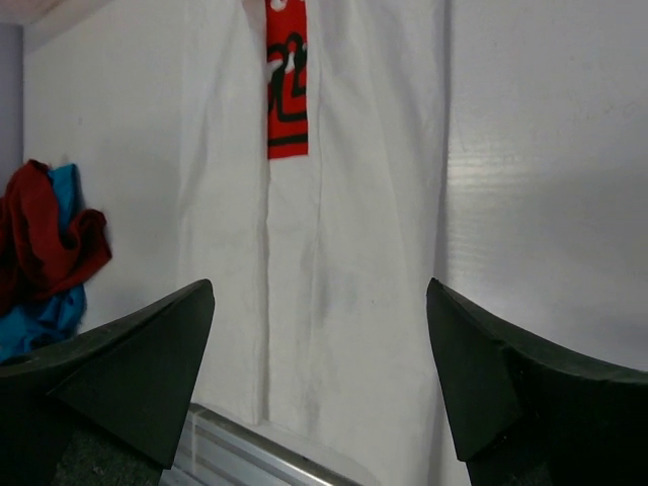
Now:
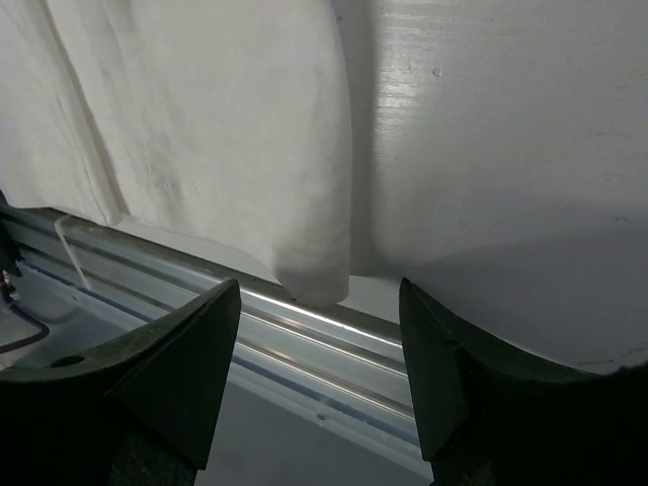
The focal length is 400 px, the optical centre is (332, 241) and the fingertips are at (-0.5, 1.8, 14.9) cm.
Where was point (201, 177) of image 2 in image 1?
[338, 407]
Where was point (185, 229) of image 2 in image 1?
[315, 437]
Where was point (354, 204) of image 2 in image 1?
[436, 441]
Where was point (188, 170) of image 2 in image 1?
[328, 400]
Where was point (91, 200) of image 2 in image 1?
[248, 407]
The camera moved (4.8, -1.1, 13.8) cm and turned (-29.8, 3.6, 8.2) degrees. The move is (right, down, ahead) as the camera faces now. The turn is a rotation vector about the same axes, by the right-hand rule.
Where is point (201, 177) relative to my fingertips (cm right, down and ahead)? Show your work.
In image 1: (338, 407)
Lens distortion: small
Without the rotation = (338, 407) rotated by (29.8, -3.6, -8.2) degrees = (320, 190)
Parallax in x = 320 − 201 = 119 px
Pixels from centre = 320 − 332 = -12 px
Depth = (focal length × move right − pixels from centre × move ahead) / parallax = (400 × 4.8 − (-12) × 13.8) / 119 = (1920 − (-165.6)) / 119 = 2085.6 / 119 = 17.5 cm
Right of the camera = (x − centre x) × depth / focal length = (201 − 332) × 17.5 / 400 = -5.7 cm
Down from the camera = (y − centre y) × depth / focal length = (177 − 241) × 17.5 / 400 = -2.8 cm
Offset = (right, down, depth) − fingertips = (-5.7, -2.8, 17.5) − (-0.5, 1.8, 14.9) = (-5.2, -4.6, 2.6) cm
Between the fingers? no
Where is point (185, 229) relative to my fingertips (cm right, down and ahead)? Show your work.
In image 1: (315, 437)
Lens distortion: small
Without the rotation = (315, 437) rotated by (29.8, -3.6, -8.2) degrees = (303, 218)
Parallax in x = 303 − 185 = 118 px
Pixels from centre = 303 − 332 = -29 px
Depth = (focal length × move right − pixels from centre × move ahead) / parallax = (400 × 4.8 − (-29) × 13.8) / 118 = (1920 − (-400.2)) / 118 = 2320.2 / 118 = 19.7 cm
Right of the camera = (x − centre x) × depth / focal length = (185 − 332) × 19.7 / 400 = -7.2 cm
Down from the camera = (y − centre y) × depth / focal length = (229 − 241) × 19.7 / 400 = -0.6 cm
Offset = (right, down, depth) − fingertips = (-7.2, -0.6, 19.7) − (-0.5, 1.8, 14.9) = (-6.7, -2.4, 4.8) cm
Between the fingers? no
